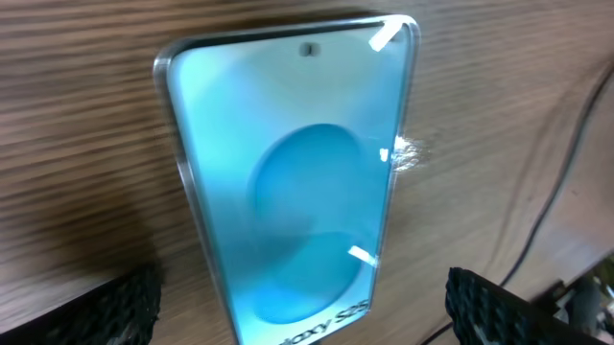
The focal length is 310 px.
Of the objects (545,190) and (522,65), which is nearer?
(522,65)

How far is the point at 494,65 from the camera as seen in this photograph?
13.0cm

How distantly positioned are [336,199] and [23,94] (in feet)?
0.289

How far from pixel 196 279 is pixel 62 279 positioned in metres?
0.037

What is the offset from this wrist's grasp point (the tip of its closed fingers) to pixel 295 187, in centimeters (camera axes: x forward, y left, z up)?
(0.5, 0.3, 2.9)

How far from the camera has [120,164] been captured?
0.252 ft

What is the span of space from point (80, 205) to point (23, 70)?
0.033m

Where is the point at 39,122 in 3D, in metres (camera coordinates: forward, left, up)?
(0.065, 0.057, 0.011)

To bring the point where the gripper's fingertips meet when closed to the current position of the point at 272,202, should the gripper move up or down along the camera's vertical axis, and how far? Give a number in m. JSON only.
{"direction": "up", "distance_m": 0.024}

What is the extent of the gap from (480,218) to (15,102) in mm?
224

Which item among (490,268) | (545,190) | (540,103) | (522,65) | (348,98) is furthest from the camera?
(490,268)

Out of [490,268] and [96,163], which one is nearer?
[96,163]

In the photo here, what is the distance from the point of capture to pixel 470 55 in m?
0.119

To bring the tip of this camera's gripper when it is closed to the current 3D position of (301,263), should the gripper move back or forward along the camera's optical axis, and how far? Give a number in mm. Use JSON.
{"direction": "forward", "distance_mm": 25}

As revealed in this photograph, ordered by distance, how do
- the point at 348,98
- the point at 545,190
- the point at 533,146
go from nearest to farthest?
the point at 348,98, the point at 533,146, the point at 545,190

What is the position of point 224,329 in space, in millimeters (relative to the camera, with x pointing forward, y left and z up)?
(129, 34, -65)

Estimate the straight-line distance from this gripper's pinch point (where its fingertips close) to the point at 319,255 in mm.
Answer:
28

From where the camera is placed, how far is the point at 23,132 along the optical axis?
6.5cm

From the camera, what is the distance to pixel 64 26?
0.196ft

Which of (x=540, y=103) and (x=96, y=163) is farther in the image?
(x=540, y=103)

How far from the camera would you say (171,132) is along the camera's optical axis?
3.12 inches

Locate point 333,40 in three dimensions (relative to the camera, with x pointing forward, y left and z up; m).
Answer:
(0.082, -0.007, 0.035)

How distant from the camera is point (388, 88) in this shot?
10.0 cm

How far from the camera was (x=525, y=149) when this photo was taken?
7.20 inches

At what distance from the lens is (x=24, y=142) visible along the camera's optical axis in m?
0.066
